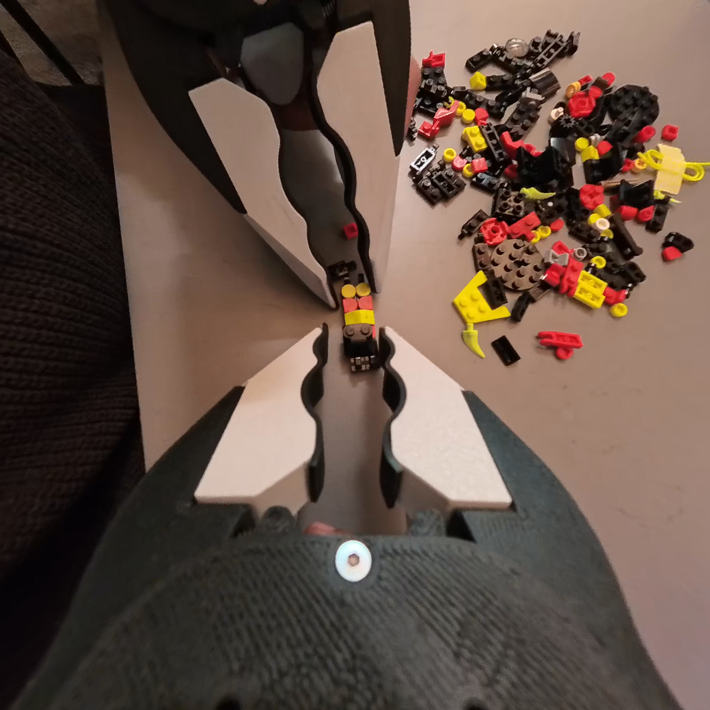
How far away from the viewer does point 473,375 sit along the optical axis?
6.62 inches

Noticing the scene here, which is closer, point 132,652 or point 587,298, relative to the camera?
point 132,652

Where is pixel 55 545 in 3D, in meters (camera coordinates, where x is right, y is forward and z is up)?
(-0.139, 0.138, -0.088)

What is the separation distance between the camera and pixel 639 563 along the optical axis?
15.4cm

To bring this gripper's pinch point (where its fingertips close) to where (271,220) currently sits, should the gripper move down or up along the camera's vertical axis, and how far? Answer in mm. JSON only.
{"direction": "up", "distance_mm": 43}

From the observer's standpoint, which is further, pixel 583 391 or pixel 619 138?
pixel 619 138

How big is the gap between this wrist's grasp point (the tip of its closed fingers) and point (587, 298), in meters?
0.137

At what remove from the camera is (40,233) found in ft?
0.399

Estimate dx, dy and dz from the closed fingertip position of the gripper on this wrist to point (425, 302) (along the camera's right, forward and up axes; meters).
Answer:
(0.041, 0.022, 0.016)

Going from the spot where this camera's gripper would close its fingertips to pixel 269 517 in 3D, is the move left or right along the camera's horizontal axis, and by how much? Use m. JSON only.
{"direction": "left", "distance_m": 0.017}

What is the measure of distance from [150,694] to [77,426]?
0.458ft

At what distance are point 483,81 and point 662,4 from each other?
0.509 feet

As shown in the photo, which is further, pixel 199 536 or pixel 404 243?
pixel 404 243

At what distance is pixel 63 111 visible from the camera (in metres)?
0.205

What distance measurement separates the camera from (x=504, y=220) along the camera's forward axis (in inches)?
7.13

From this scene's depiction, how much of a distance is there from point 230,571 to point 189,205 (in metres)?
0.197

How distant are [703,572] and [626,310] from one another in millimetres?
142

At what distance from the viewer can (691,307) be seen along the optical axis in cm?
17.8

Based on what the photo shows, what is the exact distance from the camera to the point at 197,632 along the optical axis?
0.042 meters

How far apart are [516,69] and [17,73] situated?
0.274 meters

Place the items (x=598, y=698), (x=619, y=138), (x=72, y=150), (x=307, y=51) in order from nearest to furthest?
(x=598, y=698) → (x=307, y=51) → (x=72, y=150) → (x=619, y=138)

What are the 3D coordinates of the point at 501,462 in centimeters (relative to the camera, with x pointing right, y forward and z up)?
(3.5, 7.1, -2.6)

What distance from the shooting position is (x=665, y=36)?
209 mm

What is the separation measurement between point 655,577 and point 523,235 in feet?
0.642

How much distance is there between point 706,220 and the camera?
0.615 feet

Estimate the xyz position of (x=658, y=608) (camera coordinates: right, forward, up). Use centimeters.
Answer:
(15.4, 15.1, -12.9)

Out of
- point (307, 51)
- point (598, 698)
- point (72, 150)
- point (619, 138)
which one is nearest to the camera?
point (598, 698)
